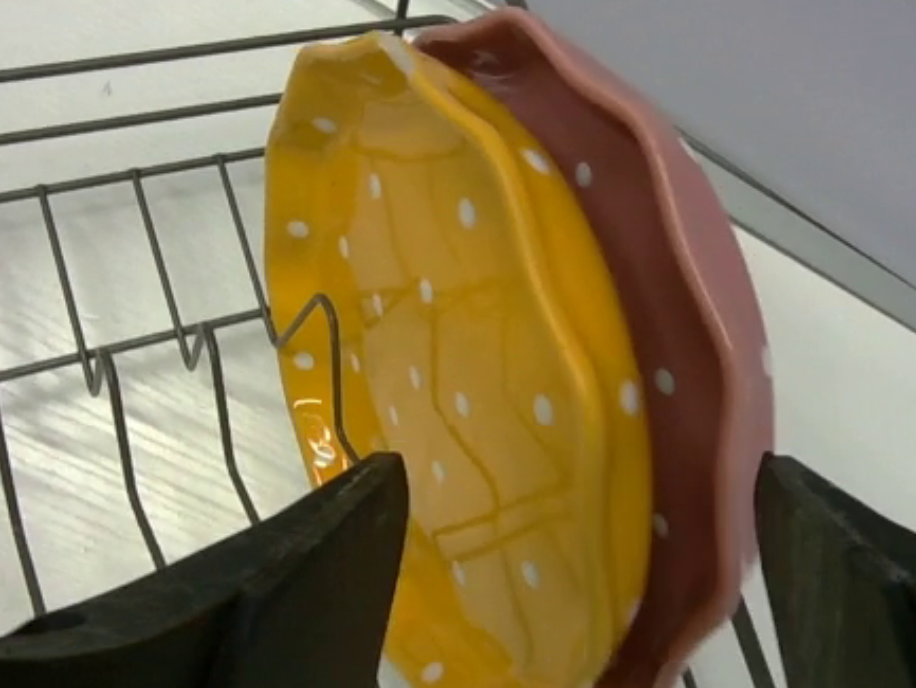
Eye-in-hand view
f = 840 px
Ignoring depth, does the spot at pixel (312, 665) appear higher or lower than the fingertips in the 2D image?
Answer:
lower
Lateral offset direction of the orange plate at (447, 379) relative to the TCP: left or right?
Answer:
left
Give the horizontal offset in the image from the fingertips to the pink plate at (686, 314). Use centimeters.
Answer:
right: 2.2
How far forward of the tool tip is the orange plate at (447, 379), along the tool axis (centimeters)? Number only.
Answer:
4.3
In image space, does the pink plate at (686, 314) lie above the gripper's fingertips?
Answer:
yes
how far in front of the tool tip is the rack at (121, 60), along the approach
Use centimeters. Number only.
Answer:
19.9
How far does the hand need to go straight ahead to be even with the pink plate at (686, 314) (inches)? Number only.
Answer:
1.4
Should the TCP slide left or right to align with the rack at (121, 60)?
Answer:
left
